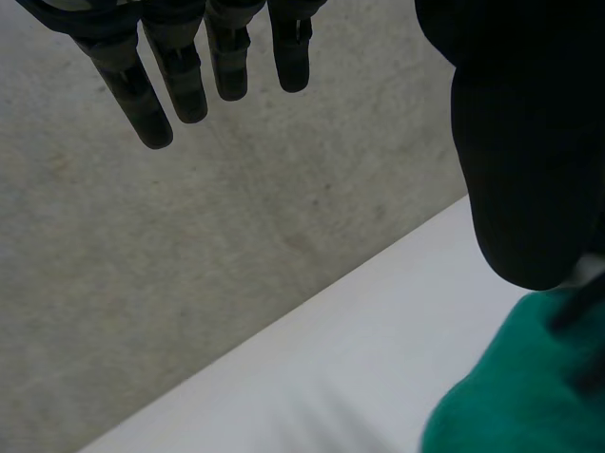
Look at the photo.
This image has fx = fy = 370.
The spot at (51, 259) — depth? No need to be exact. 58 cm
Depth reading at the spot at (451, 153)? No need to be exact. 82 cm
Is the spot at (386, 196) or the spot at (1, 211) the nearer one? the spot at (1, 211)
